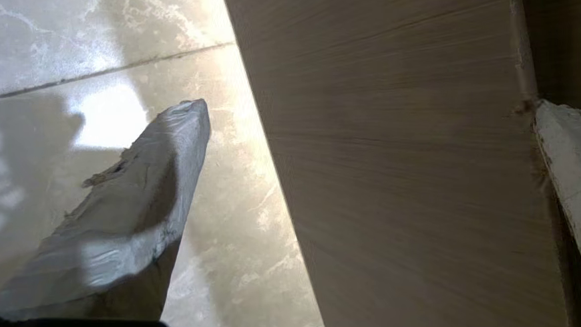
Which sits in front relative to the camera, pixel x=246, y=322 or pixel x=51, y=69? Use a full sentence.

Between pixel x=246, y=322 and pixel x=51, y=69, the one closer to the camera is pixel x=51, y=69.

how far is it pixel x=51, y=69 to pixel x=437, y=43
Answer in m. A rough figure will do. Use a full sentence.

The estimated distance from pixel x=437, y=43 to pixel x=51, y=69 is 0.38 m.

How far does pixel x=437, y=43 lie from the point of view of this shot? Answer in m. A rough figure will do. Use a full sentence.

From the lens, pixel x=437, y=43 is about 0.16 m away.

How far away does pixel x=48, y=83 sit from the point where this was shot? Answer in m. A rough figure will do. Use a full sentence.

As far as I can tell, pixel x=48, y=83 is 0.42 m from the camera.

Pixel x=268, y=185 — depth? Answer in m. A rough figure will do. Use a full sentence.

In this image, the depth of pixel x=268, y=185 is roughly 0.50 m.

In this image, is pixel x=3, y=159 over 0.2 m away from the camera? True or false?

True

